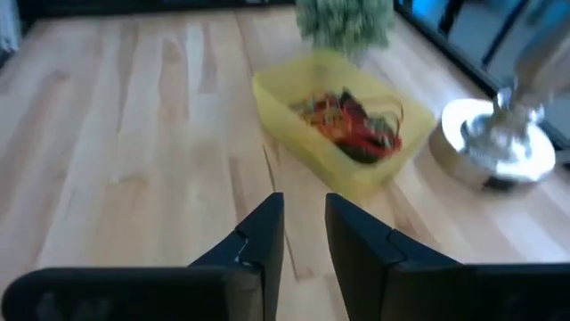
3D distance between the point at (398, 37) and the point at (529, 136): 32 cm
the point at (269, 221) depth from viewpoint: 8 cm
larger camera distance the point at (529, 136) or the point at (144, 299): The point at (529, 136)
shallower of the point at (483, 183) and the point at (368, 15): The point at (483, 183)
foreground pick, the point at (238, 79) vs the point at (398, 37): The point at (238, 79)
